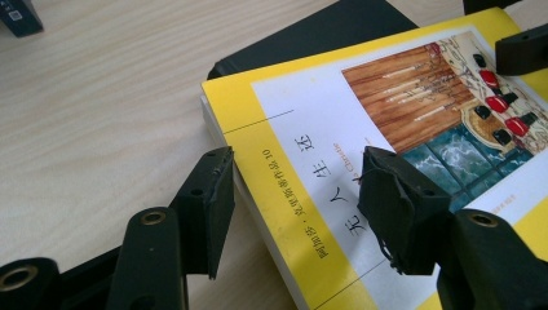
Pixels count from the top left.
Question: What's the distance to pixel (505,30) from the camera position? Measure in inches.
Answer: 7.1 in

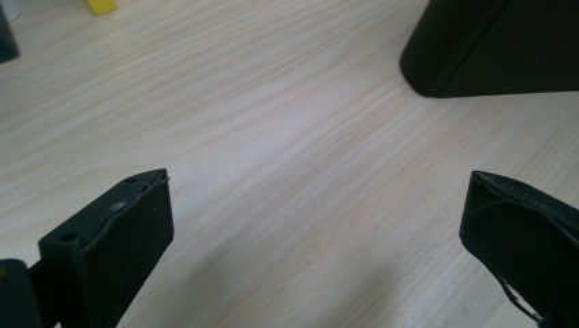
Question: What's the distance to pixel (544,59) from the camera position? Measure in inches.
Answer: 6.0 in

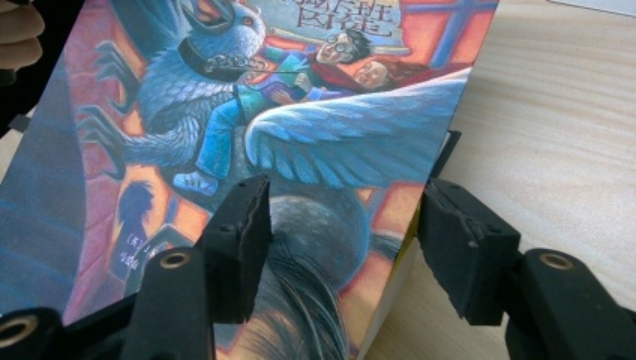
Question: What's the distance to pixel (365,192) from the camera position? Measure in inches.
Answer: 3.7 in

